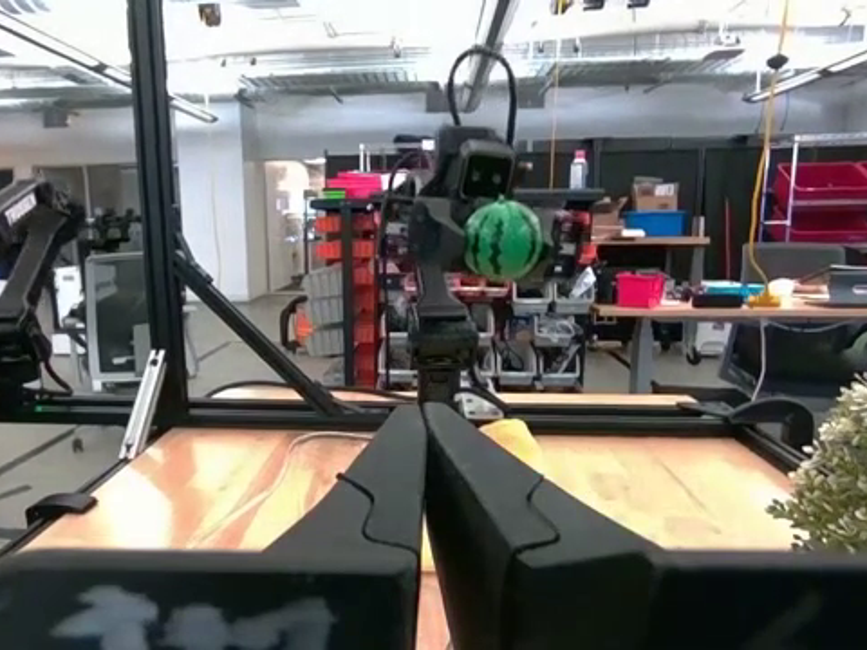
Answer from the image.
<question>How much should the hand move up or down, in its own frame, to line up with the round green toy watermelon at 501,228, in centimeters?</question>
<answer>It's 3.4 centimeters down in the gripper's frame.</answer>
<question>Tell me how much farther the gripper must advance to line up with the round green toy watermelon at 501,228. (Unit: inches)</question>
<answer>14.5 inches forward.</answer>
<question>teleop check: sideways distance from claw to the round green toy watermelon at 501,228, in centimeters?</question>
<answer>Close to 9.9 centimeters to the right.</answer>
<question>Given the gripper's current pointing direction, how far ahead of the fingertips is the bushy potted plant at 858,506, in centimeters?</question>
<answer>About 12.8 centimeters, forward only.</answer>
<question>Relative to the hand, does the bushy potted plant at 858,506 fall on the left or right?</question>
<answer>Hmm, right.</answer>
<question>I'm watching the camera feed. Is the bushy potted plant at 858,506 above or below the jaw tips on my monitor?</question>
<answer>The bushy potted plant at 858,506 appears below the jaw tips in the 2D image.</answer>
